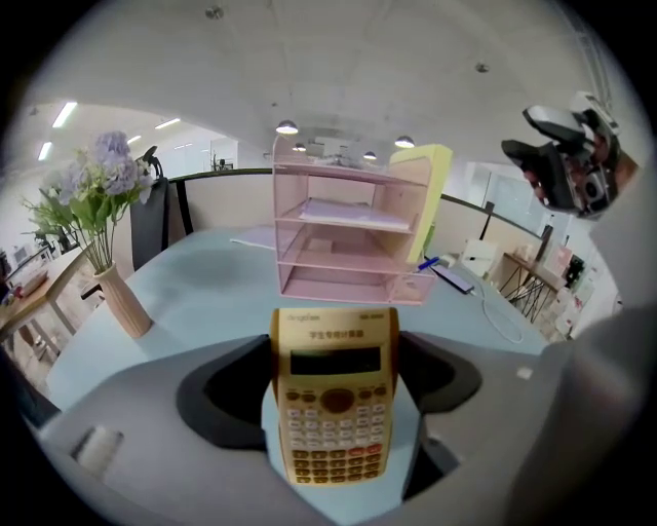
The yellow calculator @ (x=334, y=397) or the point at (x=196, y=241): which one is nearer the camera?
It's the yellow calculator @ (x=334, y=397).
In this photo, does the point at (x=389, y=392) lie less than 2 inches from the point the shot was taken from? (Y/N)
N
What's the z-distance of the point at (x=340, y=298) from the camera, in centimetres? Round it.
The camera is 32 centimetres from the point at (x=340, y=298).
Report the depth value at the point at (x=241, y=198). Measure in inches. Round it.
24 inches.
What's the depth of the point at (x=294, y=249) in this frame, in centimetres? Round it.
About 32 centimetres.
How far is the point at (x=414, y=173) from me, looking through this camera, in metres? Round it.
Around 0.24 metres.
